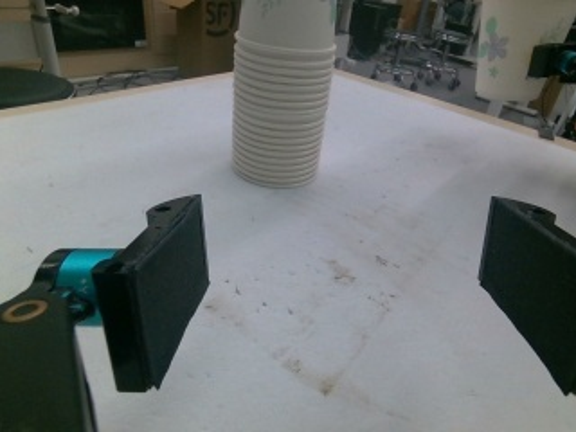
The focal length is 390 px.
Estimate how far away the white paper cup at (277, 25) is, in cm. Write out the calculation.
Physical size: about 6.3 cm
Opposite edges: (238, 25), (333, 25)
Size in pixels = 333 - 238 = 95 px
Depth = focal length * physical size / size in pixels = 390 * 6.3 / 95 = 25.9 cm
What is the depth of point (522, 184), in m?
0.374
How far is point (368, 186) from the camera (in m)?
0.327
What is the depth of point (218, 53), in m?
2.465
